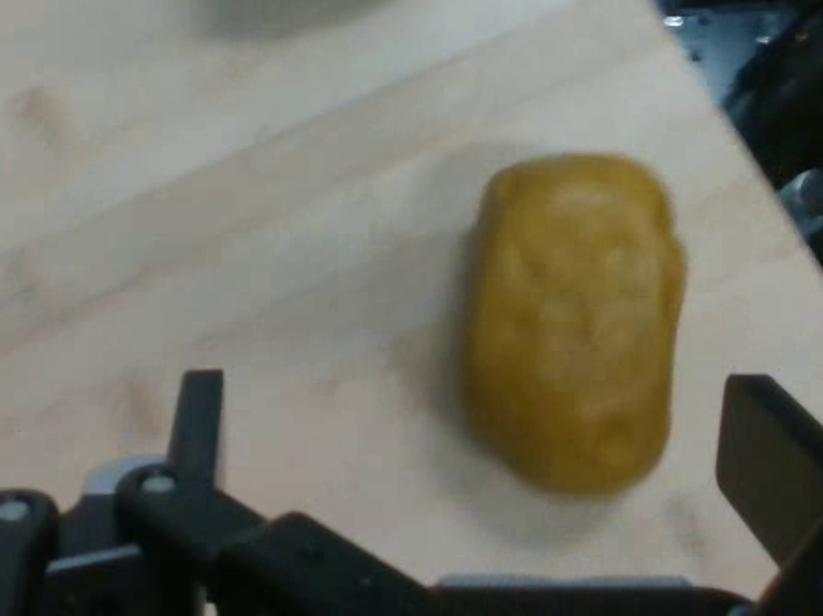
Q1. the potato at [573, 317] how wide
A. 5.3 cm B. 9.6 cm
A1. A.

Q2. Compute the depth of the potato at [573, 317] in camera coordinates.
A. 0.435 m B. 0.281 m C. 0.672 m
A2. B.

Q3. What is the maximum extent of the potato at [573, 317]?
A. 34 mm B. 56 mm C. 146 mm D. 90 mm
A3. D.

